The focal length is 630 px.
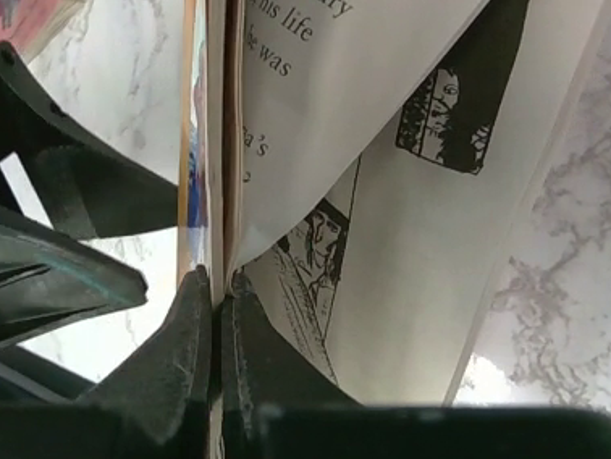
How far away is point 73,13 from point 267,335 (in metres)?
0.364

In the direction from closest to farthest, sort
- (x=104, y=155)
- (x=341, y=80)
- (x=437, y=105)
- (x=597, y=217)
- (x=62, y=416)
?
(x=62, y=416) → (x=341, y=80) → (x=437, y=105) → (x=597, y=217) → (x=104, y=155)

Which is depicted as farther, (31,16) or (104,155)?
(31,16)

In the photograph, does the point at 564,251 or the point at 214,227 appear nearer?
the point at 214,227

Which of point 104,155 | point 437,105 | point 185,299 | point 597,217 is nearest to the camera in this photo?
point 185,299

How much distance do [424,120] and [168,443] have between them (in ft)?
0.503

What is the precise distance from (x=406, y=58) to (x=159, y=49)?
0.758ft

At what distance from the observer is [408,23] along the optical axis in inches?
6.04

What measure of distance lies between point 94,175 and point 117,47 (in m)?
0.134

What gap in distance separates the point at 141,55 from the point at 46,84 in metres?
0.109

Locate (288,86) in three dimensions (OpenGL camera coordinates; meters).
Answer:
(-0.004, 0.035, -0.156)

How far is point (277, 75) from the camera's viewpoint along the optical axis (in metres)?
0.155

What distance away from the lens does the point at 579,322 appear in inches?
9.27

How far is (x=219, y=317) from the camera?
11.4 cm

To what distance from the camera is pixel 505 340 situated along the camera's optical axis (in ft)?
0.827

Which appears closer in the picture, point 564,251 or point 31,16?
point 564,251

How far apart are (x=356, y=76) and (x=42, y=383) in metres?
0.414

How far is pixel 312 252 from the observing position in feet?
0.638

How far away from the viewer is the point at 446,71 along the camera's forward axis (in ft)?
0.579

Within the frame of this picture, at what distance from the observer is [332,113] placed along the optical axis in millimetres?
159

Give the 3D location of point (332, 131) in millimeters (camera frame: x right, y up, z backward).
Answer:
(7, 25, -161)

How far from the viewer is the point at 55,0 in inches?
15.08

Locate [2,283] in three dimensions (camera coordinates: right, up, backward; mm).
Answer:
(-108, -20, -216)
